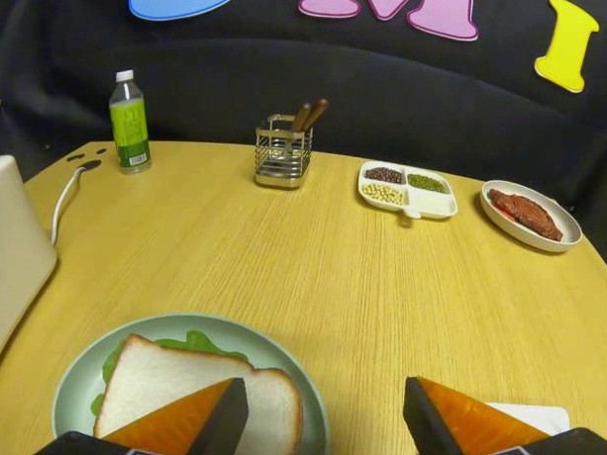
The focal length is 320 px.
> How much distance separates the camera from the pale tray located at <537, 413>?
174 millimeters
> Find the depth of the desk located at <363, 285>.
317 millimeters
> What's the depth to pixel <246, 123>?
651 millimeters
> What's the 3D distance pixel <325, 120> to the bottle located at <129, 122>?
377 millimeters
